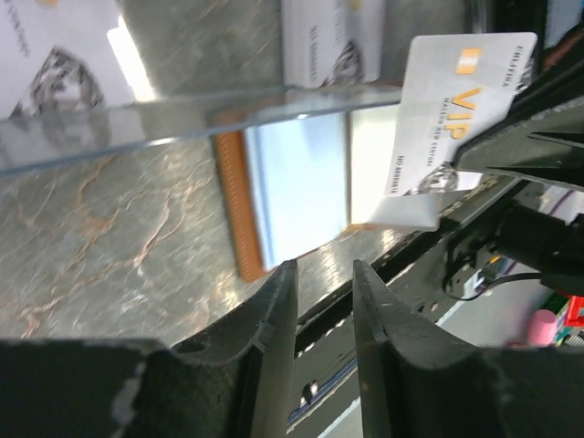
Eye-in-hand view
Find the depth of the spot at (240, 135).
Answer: approximately 8.1 inches
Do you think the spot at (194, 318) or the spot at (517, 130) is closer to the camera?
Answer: the spot at (517, 130)
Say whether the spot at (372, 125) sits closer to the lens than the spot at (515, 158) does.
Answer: no
